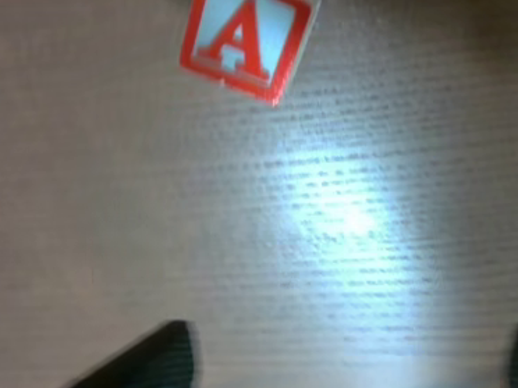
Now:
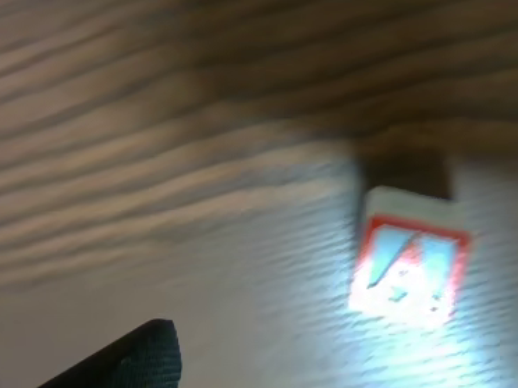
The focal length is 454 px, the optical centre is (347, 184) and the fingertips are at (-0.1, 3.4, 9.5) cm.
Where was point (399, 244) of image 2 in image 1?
[234, 2]
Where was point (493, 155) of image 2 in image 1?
out of view
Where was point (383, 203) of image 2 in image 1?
out of view
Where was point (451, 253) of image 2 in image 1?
[290, 23]
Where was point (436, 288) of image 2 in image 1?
[271, 60]
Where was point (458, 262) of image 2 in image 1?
[297, 33]
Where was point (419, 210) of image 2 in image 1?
out of view
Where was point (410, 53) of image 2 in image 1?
out of view
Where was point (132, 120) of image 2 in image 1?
out of view
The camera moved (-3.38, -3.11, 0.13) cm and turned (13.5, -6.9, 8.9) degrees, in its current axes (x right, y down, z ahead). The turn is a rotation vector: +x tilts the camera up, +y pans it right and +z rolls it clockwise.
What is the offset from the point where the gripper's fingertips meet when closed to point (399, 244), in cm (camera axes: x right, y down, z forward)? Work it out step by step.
In image 1: (234, 2)
Lens distortion: small
With the camera's turn undone = (234, 2) rotated by (-13.5, 6.9, -8.9) degrees = (279, 134)
Shift in x = 279 - 399 = -120 px
Pixels from centre = 279 - 347 = -68 px
Depth = (focal length · move right - pixels from centre · move ahead) / shift = (454 · (-3.38) - (-68) · 0.13) / (-120) = (-1534.52 - (-8.84)) / (-120) = -1525.68 / (-120) = 12.7 cm
Right of the camera = (x - centre x) · depth / focal length = (399 - 347) · 12.7 / 454 = 1.5 cm
Down from the camera = (y - centre y) · depth / focal length = (244 - 184) · 12.7 / 454 = 1.7 cm
From the fingertips = (right, down, depth) - fingertips = (1.5, 1.7, 12.7) - (-0.1, 3.4, 9.5) = (1.6, -1.7, 3.2) cm
Between the fingers? no
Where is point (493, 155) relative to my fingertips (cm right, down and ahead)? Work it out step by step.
In image 1: out of view, so can't triangulate
Depth ≈ 14.9 cm
Right of the camera = (x - centre x) · depth / focal length = (493 - 347) · 14.9 / 454 = 4.8 cm
Down from the camera = (y - centre y) · depth / focal length = (155 - 184) · 14.9 / 454 = -1.0 cm
From the fingertips = (right, down, depth) - fingertips = (4.8, -1.0, 14.9) - (-0.1, 3.4, 9.5) = (4.9, -4.4, 5.4) cm
Between the fingers? no
